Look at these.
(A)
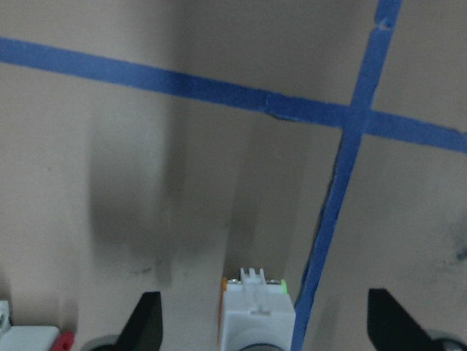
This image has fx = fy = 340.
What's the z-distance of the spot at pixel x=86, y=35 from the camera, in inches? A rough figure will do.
5 inches

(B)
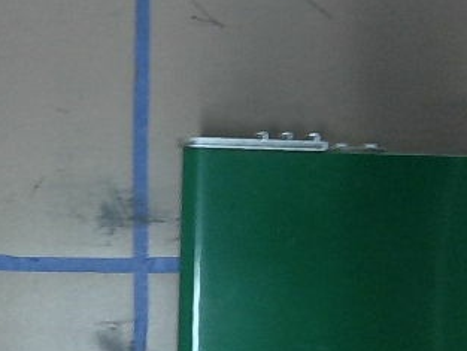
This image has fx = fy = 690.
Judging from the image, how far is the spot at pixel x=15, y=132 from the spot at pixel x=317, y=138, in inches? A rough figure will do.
7 inches

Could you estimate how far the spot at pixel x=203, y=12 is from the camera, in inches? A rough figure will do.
17 inches

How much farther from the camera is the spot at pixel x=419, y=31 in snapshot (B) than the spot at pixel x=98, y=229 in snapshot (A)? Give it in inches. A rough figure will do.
11 inches

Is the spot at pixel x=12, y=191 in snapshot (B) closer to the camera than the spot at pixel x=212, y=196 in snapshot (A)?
No

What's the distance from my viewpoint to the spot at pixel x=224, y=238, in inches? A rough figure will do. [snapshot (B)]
15 inches

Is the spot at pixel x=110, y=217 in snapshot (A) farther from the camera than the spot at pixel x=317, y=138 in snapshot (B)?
No

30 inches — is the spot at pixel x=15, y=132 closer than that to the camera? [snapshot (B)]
Yes

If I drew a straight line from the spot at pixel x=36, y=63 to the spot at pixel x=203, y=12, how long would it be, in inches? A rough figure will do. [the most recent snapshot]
4 inches

